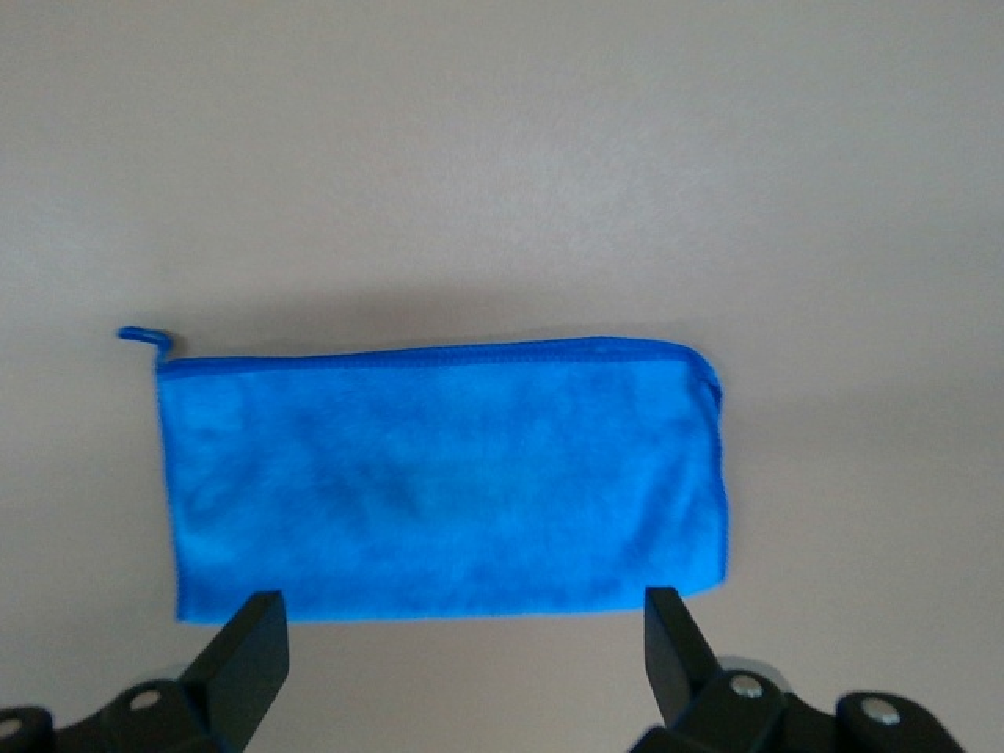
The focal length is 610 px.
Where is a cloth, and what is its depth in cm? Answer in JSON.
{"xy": [518, 477], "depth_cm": 31.1}
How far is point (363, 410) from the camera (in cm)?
30.2
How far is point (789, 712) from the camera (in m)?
0.10
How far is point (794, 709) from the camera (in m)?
0.10
